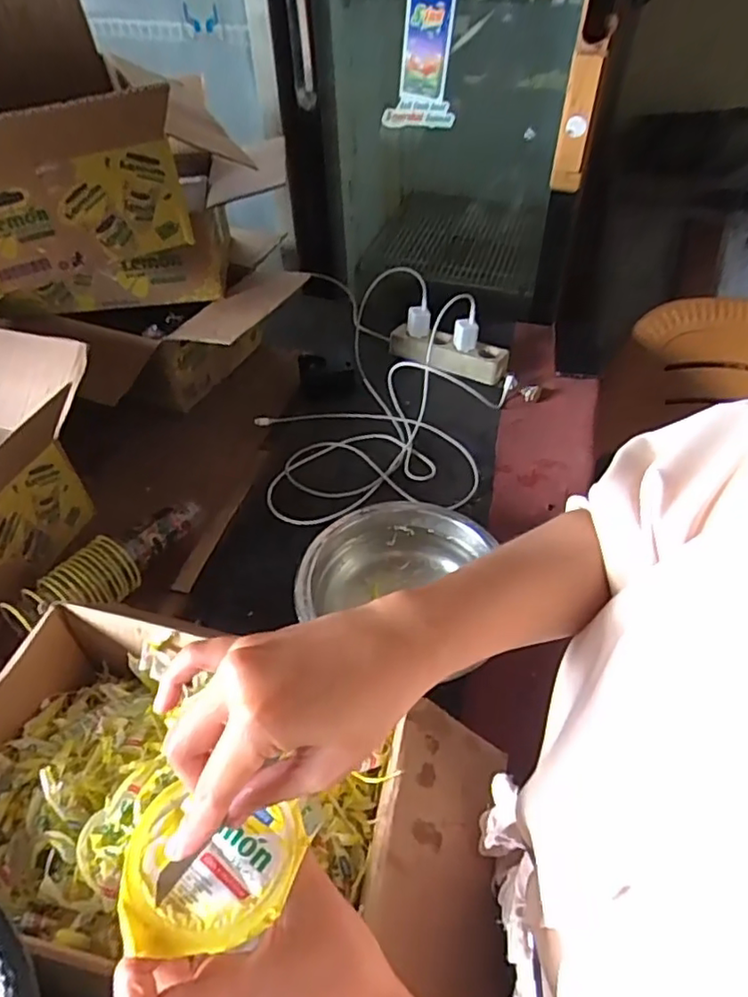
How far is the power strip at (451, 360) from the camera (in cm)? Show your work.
Opposite edges: (389, 338), (507, 370)
Actual span ≈ 20.4 cm
Apparent span = √((507 - 389)² + (370 - 338)²) = 122 px
Focal length ≈ 620 px
Depth = focal length · actual span / apparent span = 620 · 20.4 / 122 = 103.7 cm
